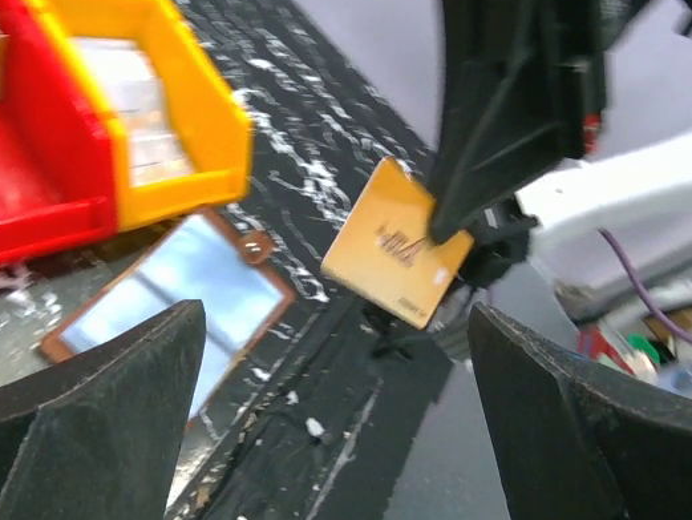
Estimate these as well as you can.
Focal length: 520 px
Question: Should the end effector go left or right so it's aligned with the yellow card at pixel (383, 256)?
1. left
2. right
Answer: 2.

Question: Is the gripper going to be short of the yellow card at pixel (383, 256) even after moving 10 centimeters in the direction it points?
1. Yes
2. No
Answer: 2.

